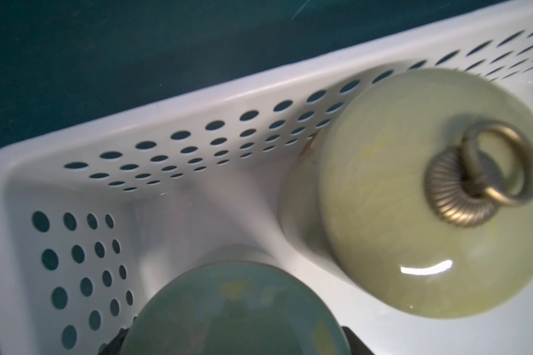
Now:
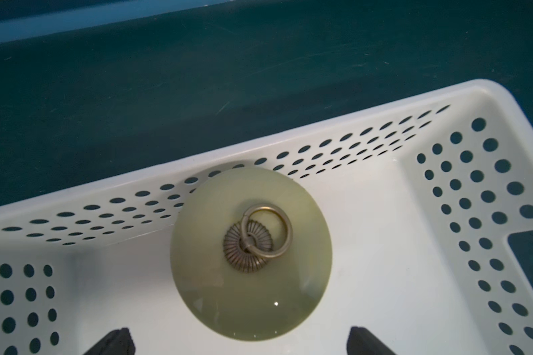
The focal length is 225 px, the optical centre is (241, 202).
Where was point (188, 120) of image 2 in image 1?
[253, 30]
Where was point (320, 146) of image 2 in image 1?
[487, 49]
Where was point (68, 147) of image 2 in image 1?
[103, 68]
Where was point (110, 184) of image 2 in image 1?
[216, 98]
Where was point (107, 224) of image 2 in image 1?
[182, 163]
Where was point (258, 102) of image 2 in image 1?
[346, 3]
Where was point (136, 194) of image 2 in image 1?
[241, 115]
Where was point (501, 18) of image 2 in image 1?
out of view
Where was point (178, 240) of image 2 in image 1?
[346, 177]
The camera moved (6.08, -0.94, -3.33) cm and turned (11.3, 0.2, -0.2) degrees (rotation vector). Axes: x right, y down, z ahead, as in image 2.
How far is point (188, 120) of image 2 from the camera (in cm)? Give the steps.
Match in image 1: (253, 30)
Lens distortion: small, but non-square pixels can throw off triangulation
Depth by eye ≈ 22.0 cm
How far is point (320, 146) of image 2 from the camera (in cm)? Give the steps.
Match in image 1: (487, 49)
Lens distortion: small, but non-square pixels can throw off triangulation
Depth by eye ≈ 15.0 cm
